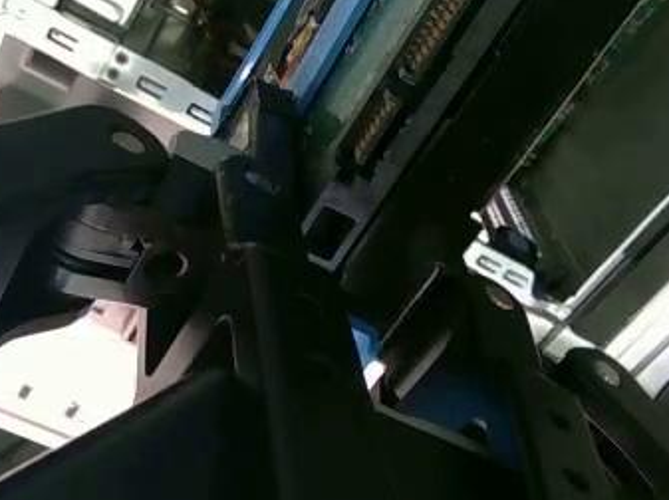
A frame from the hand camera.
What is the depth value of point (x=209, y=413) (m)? 0.079
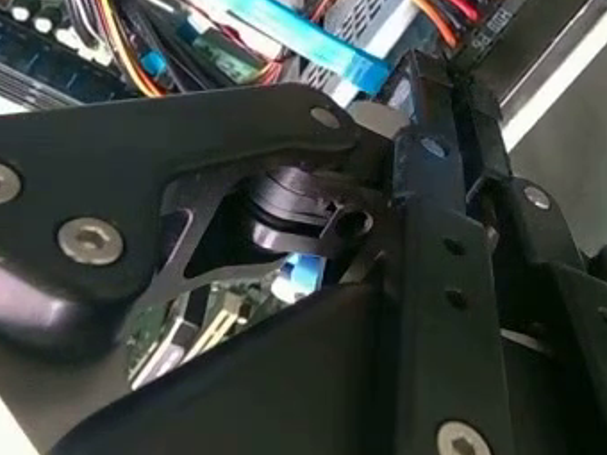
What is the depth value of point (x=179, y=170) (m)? 0.087
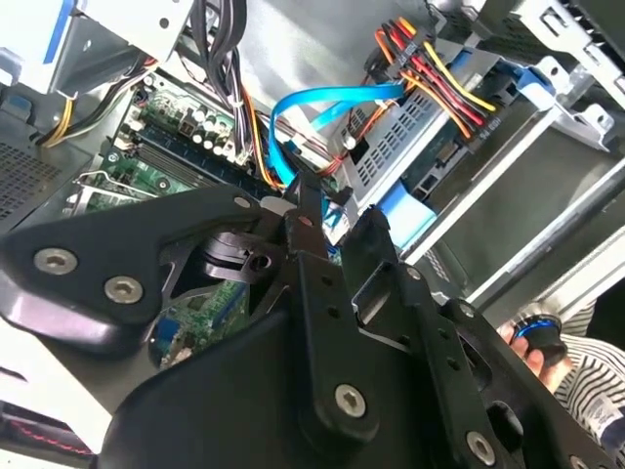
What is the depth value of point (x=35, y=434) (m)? 0.268
